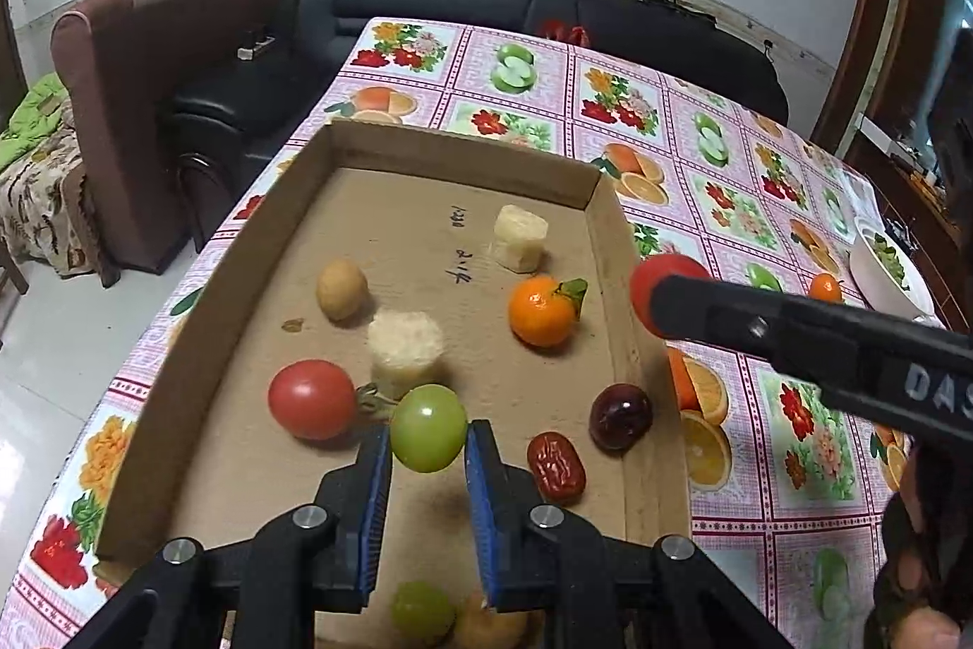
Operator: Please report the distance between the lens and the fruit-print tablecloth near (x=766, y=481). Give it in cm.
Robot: 17.8 cm
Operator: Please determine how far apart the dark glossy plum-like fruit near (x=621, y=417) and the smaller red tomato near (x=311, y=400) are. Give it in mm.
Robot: 130 mm
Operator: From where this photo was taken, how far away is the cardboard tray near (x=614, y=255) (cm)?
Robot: 24.8 cm
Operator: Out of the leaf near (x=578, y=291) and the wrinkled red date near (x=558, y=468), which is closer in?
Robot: the wrinkled red date
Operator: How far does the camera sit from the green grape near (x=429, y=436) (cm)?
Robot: 11.2 cm
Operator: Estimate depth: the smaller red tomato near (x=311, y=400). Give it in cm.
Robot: 15.8 cm
